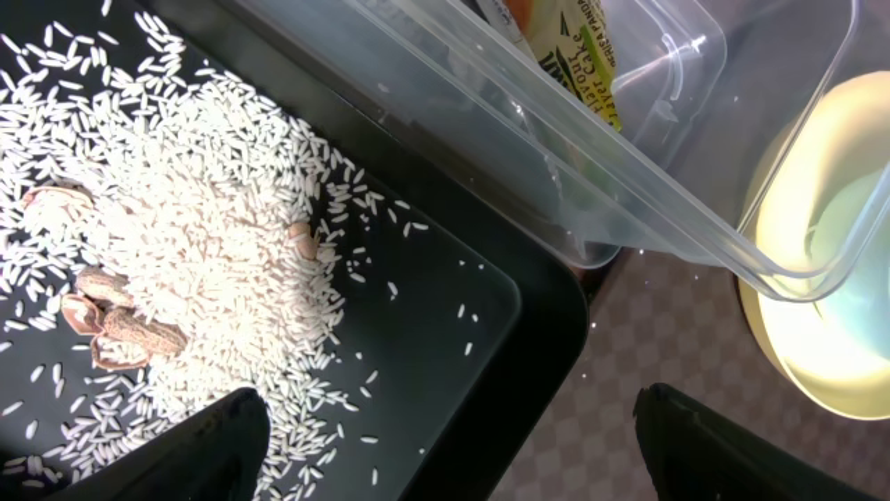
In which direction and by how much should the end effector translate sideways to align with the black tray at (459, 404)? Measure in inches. 0.2 inches to the right
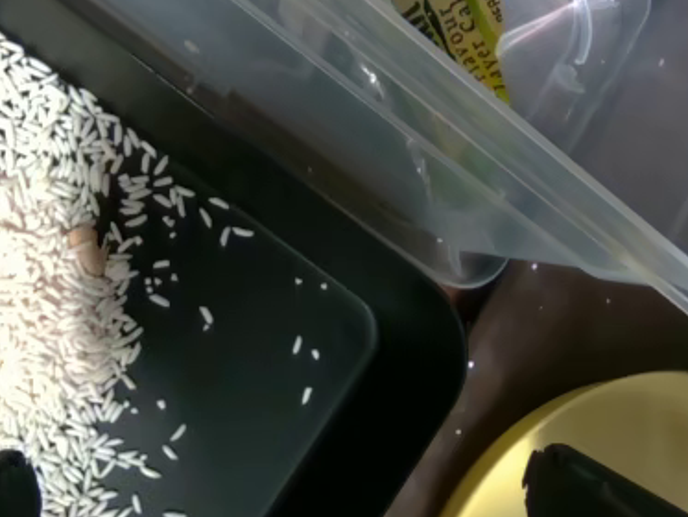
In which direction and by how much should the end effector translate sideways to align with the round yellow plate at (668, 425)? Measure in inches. 6.3 inches to the right
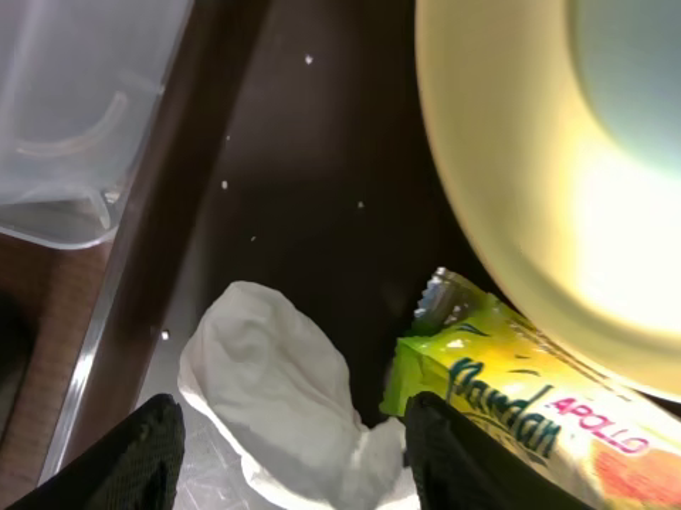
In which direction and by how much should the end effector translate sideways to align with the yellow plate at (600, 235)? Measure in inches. 3.5 inches to the right
